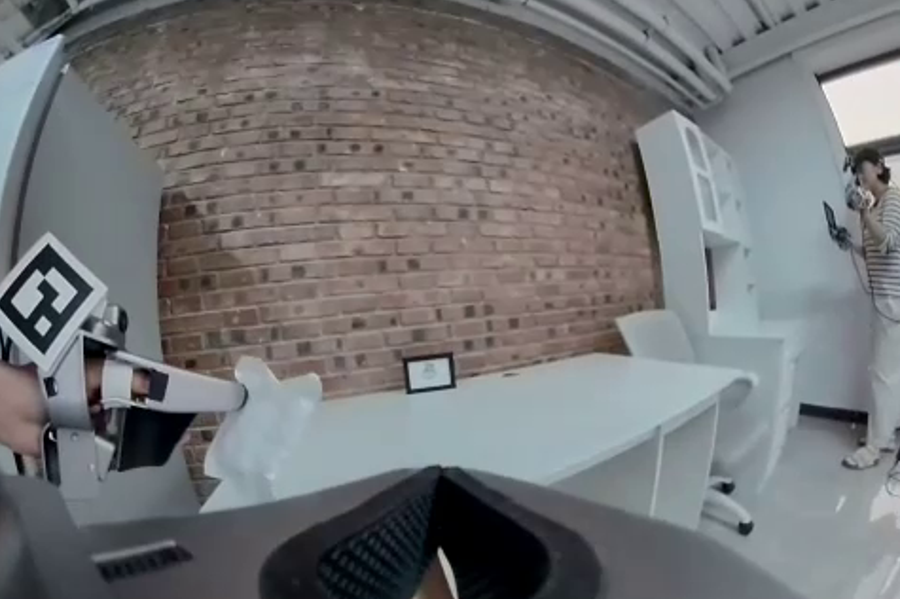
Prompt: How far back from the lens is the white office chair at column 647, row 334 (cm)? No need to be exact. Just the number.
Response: 109

